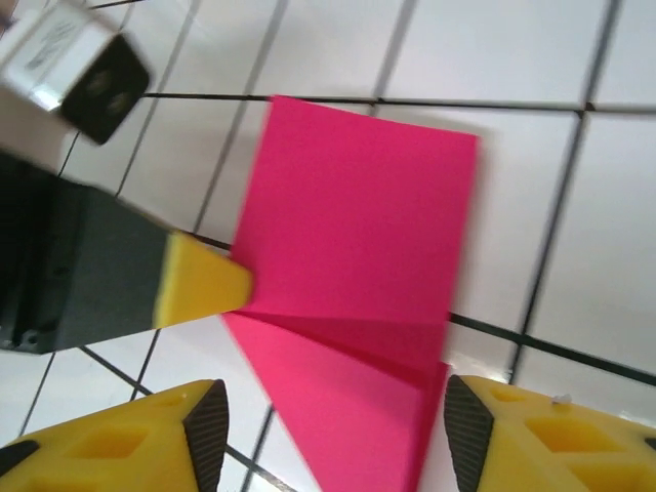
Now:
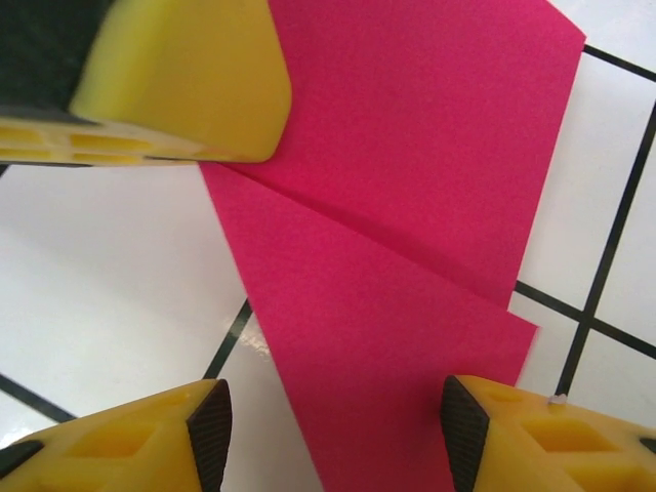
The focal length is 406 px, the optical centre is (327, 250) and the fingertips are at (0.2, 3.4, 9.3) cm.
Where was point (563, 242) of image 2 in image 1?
[494, 278]
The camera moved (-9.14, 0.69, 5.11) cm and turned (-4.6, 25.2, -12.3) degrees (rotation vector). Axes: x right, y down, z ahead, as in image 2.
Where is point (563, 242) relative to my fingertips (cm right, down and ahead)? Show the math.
Same point in image 1: (494, 278)
Lens distortion: small
Without the rotation = (494, 278) rotated by (4.6, -25.2, 12.3) degrees = (302, 258)
Shift in x = 302 - 563 = -261 px
Pixels from centre = 302 - 327 = -25 px
Depth = (focal length * move right - pixels from centre * move ahead) / shift = (406 * (-9.14) - (-25) * 5.11) / (-261) = (-3710.84 - (-127.75)) / (-261) = -3583.09 / (-261) = 13.7 cm
Right of the camera = (x - centre x) * depth / focal length = (563 - 327) * 13.7 / 406 = 8.0 cm
Down from the camera = (y - centre y) * depth / focal length = (242 - 250) * 13.7 / 406 = -0.3 cm
Offset = (right, down, depth) - fingertips = (8.0, -0.3, 13.7) - (0.2, 3.4, 9.3) = (7.8, -3.7, 4.4) cm
Is that point where the fingertips would close? no
